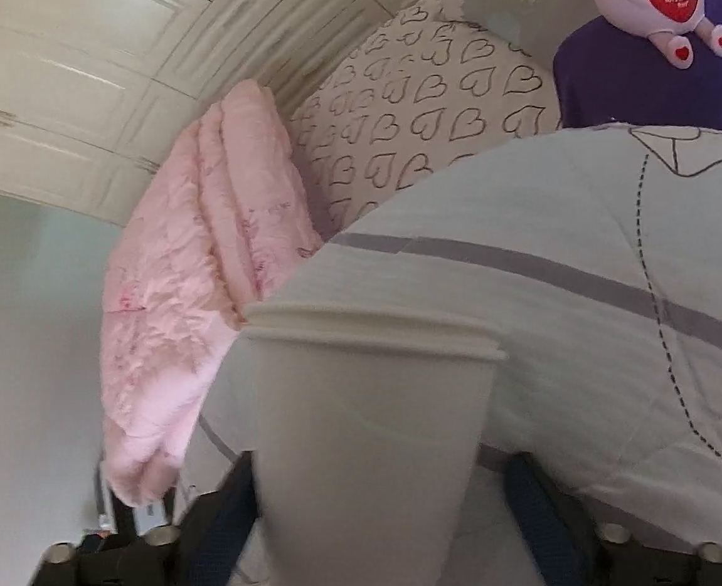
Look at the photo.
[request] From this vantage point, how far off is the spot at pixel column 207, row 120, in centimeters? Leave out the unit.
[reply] 108.2
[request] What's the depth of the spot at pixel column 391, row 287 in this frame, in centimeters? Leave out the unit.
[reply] 15.1
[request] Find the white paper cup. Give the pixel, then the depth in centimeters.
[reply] column 373, row 462, 7.8 centimetres
